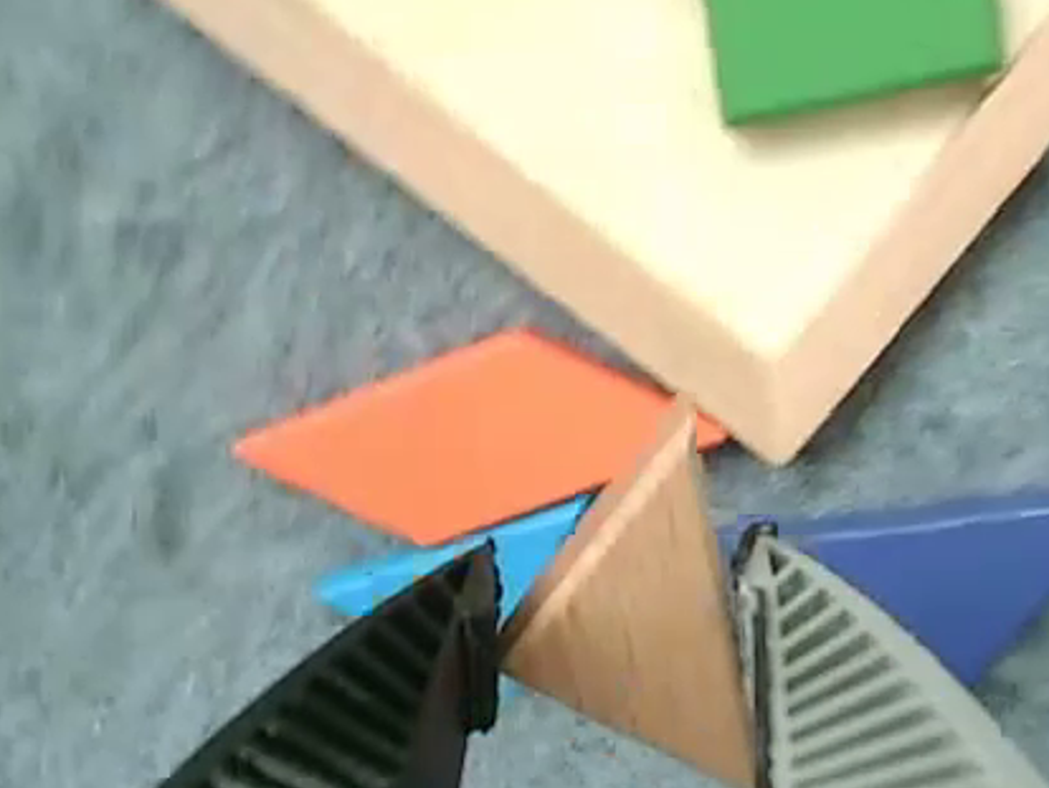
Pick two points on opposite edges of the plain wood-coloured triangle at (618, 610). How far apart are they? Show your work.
Physical size ≈ 2.3 cm
Edge pixels: (511, 629), (723, 593)
Size in pixels = √((723 − 511)² + (629 − 593)²) = 215 px
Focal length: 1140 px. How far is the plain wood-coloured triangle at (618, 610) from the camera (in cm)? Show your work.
Distance = focal length × physical size / size in pixels = 1140 × 2.3 / 215 = 12.2 cm
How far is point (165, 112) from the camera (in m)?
0.17
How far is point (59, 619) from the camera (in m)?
0.20
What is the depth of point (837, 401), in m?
0.16
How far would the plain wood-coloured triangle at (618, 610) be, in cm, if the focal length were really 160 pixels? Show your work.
Distance = focal length × physical size / size in pixels = 160 × 2.3 / 215 = 1.7 cm
